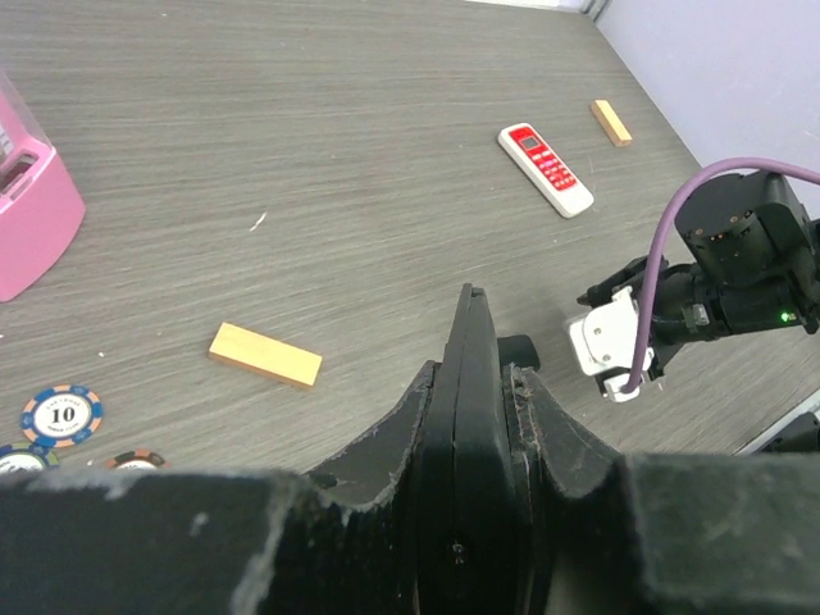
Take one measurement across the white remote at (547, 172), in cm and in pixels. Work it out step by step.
Physical span ≈ 13.4 cm
Edges: (508, 127), (581, 210)
Span in pixels = √((581 - 508)² + (210 - 127)²) = 111 px
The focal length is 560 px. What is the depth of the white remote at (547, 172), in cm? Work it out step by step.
Distance = focal length × physical span / span in pixels = 560 × 13.4 / 111 = 67.6 cm
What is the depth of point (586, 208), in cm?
67.9
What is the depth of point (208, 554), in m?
0.031
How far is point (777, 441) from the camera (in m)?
0.599
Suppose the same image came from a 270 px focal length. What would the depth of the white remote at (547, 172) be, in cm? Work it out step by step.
Distance = focal length × physical span / span in pixels = 270 × 13.4 / 111 = 32.6 cm
